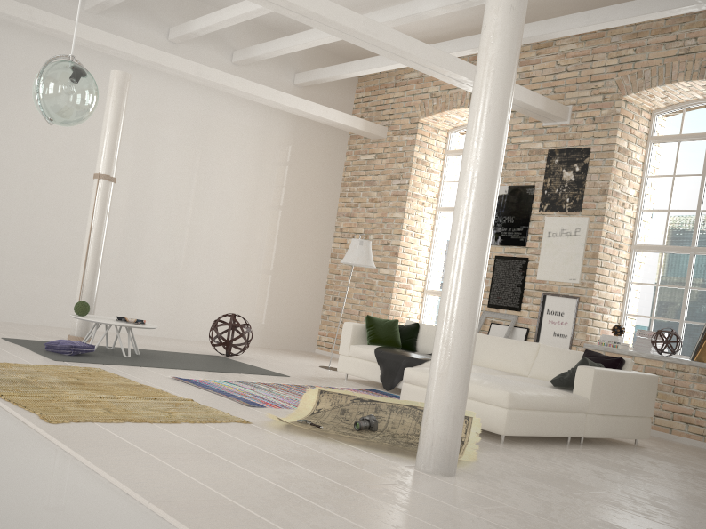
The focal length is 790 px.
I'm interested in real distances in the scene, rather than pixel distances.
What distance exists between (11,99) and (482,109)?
6.97 m

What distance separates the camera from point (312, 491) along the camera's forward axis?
373cm

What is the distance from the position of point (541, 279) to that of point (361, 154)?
4.10 metres

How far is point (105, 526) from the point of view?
109 inches

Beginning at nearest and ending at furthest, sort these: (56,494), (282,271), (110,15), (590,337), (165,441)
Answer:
1. (56,494)
2. (165,441)
3. (590,337)
4. (110,15)
5. (282,271)

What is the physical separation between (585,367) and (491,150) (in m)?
3.01

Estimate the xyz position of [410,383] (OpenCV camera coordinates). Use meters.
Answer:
(0.50, 1.05, 6.99)

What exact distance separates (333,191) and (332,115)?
1630 millimetres

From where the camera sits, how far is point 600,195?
9.55m

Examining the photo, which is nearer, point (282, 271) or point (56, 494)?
point (56, 494)

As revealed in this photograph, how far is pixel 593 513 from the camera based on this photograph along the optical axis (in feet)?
14.2

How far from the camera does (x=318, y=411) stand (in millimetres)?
6089

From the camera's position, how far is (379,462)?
4689 mm

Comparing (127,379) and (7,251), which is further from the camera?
(7,251)

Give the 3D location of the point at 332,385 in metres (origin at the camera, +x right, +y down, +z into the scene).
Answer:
(-0.22, 1.29, 8.45)

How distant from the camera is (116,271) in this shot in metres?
10.5

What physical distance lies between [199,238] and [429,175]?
3.60 metres

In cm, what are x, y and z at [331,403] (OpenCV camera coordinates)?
(-17, 108, 615)

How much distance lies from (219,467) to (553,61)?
26.2 feet

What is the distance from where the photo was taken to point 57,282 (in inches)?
394

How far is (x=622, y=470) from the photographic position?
5936mm

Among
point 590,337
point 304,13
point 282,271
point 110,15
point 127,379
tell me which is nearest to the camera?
point 127,379

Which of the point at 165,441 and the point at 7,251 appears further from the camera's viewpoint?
the point at 7,251
